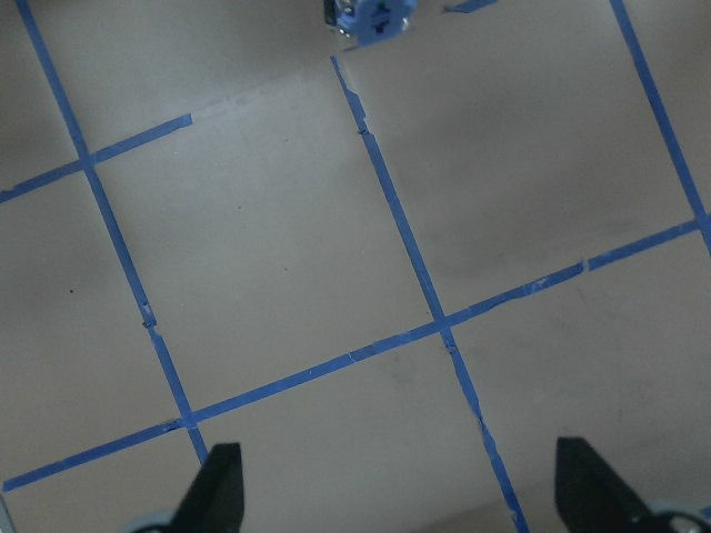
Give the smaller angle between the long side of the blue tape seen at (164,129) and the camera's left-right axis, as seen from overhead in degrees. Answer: around 22°
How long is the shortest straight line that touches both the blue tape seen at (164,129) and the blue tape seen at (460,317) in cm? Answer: around 28.0 cm
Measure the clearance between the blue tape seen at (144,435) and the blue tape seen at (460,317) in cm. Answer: around 25.3 cm
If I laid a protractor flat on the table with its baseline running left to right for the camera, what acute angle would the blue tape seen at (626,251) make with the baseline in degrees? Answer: around 22°
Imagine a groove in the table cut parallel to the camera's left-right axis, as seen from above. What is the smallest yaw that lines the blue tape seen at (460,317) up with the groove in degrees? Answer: around 23°
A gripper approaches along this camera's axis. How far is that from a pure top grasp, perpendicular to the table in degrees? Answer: around 3°
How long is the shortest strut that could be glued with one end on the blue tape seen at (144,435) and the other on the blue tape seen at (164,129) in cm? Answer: around 23.7 cm
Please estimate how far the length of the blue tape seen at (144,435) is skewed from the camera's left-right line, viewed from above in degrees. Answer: around 21°
